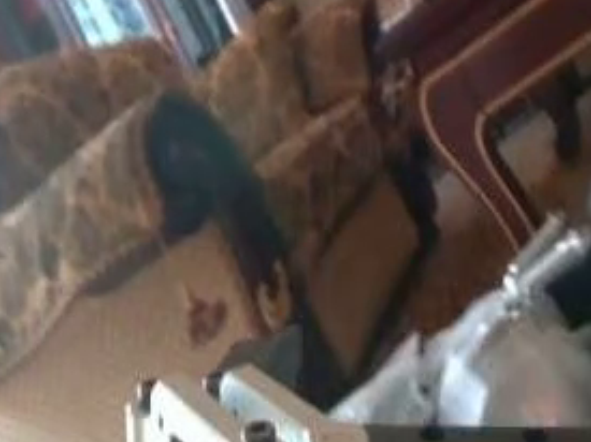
Query: From the camera, how far is point column 52, row 153?
Result: approximately 192 centimetres
Query: From the camera, how far is point column 508, row 35?
Result: approximately 122 centimetres
Query: From the camera, how far is point column 235, row 282?
Result: approximately 145 centimetres
Query: From the camera, how far is point column 383, row 228?
Result: approximately 183 centimetres
Query: From the camera, how far is point column 155, row 56?
Result: approximately 238 centimetres
